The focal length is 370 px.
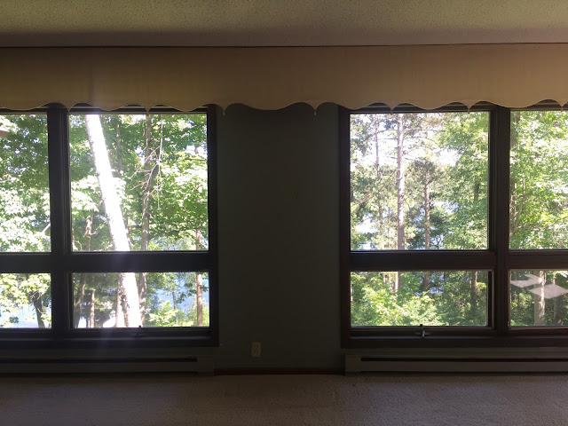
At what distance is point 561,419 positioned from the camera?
227 cm

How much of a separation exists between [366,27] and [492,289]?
7.17 feet

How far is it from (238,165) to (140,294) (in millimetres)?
1284

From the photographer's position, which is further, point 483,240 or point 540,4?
point 483,240

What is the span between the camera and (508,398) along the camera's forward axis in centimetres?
248

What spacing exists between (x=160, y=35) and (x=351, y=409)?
2780mm

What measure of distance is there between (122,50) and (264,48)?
103cm

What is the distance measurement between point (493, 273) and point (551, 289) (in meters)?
0.50

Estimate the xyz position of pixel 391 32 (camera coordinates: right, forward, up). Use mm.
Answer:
(722, 2465, 1209)

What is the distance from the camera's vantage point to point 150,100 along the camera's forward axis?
2.63 meters

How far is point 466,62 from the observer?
8.71 ft

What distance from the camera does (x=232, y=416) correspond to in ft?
7.64

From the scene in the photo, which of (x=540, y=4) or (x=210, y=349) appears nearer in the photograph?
(x=540, y=4)

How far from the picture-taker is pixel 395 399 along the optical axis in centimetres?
248

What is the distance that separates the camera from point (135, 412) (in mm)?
2369

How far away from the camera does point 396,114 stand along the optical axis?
2865 millimetres

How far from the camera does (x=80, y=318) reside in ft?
9.65

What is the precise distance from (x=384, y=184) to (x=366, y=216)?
0.29 metres

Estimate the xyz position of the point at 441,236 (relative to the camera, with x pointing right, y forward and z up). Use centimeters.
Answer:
(124, 291, -19)

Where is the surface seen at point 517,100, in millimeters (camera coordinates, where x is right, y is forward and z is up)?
(1680, 2645, 806)
